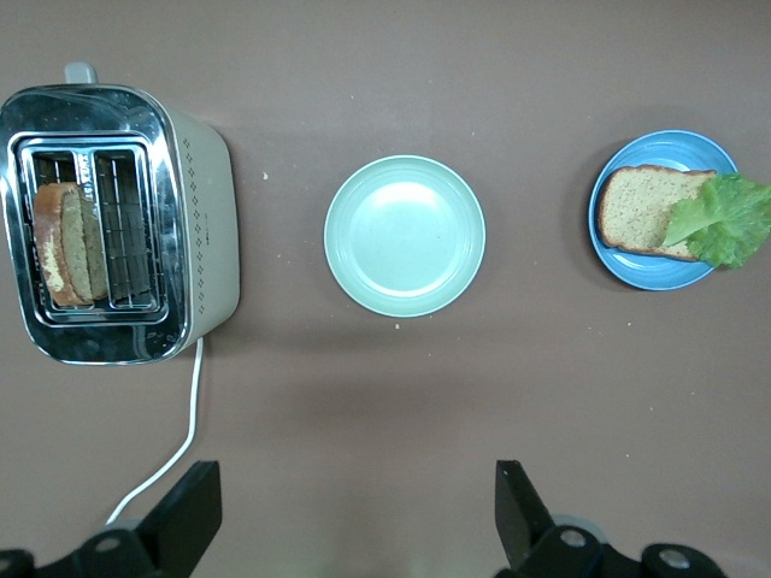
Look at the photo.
**Were the photo reflected across its vertical midline, where would the toaster end up, right or left?
a: left
b: right**
b

**If a tag for the gripper must sit beside it facing away from the toaster, should it go on the gripper's right or left side?
a: right
b: left**
a

